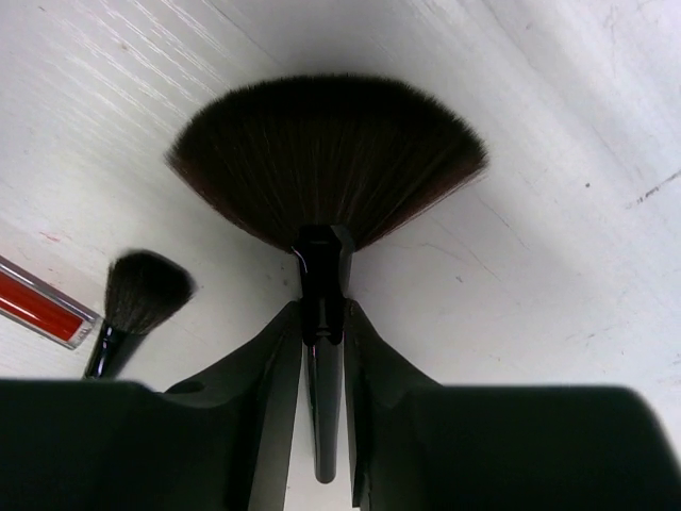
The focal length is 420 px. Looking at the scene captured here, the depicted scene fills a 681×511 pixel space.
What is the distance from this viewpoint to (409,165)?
11.4cm

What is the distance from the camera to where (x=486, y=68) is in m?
0.10

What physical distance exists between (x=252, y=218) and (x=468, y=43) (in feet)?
0.23

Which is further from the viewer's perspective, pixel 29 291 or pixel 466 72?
pixel 29 291

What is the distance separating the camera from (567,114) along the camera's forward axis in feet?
0.35

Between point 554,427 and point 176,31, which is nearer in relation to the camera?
point 554,427

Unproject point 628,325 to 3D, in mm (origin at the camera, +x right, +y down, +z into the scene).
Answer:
(108, 24, 155)

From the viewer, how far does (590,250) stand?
13.2 cm

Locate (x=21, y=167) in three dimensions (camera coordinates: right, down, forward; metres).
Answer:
(-0.089, -0.026, 0.115)

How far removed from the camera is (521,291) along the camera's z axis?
0.14 meters

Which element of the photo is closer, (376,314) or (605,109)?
(605,109)

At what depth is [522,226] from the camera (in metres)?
0.13

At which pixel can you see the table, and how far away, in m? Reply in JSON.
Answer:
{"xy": [575, 138], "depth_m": 0.109}

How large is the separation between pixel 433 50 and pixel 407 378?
74mm

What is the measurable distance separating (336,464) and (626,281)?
14.7 cm

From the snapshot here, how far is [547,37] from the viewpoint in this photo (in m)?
0.09

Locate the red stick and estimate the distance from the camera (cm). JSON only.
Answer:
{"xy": [37, 303], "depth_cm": 13.8}

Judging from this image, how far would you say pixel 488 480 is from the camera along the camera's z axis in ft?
0.10

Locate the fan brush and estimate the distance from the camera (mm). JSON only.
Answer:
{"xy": [325, 160], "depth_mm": 112}
